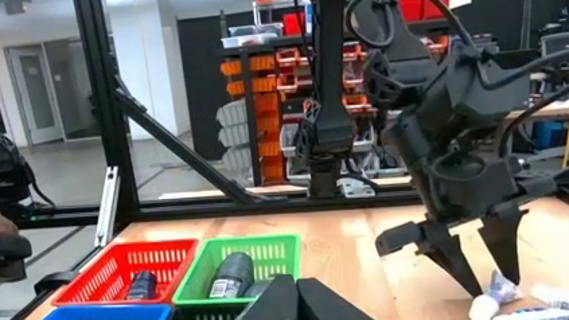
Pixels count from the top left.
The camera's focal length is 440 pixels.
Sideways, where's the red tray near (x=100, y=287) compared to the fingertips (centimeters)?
About 18.3 centimeters left.
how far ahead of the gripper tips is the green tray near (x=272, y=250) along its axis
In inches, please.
That'd be 14.6 inches.
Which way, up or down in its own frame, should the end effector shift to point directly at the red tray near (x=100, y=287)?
For pointing at the red tray near (x=100, y=287), the required vertical shift in the tool frame is down.
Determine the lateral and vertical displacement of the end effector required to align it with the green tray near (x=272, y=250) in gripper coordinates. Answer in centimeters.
The gripper should go 1.4 centimeters right and 16.4 centimeters down.
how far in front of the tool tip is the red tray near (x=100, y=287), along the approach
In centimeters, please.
33.9 centimeters.
